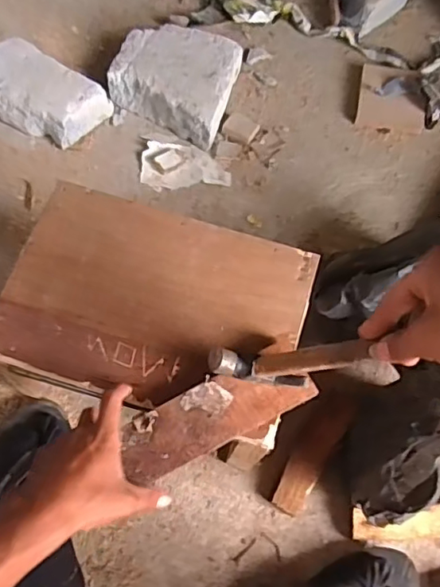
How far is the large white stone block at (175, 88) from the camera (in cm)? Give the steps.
Edge pixels: (121, 45), (229, 100)
Real size ≈ 20.8 cm
Apparent size = √((229 − 121)² + (100 − 45)²) = 121 px
Focal length ≈ 560 px
Distance from the camera = focal length × real size / apparent size = 560 × 20.8 / 121 = 96.3 cm
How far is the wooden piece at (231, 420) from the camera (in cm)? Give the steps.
Edge pixels: (123, 464), (312, 379)
Real size ≈ 20.1 cm
Apparent size = √((312 − 123)² + (464 − 379)²) = 207 px
Distance from the camera = focal length × real size / apparent size = 560 × 20.1 / 207 = 54.4 cm
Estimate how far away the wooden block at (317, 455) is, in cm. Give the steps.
Edge pixels: (344, 394), (280, 511)
Real size ≈ 17.8 cm
Apparent size = √((344 − 280)² + (511 − 394)²) = 133 px
Distance from the camera = focal length × real size / apparent size = 560 × 17.8 / 133 = 74.9 cm
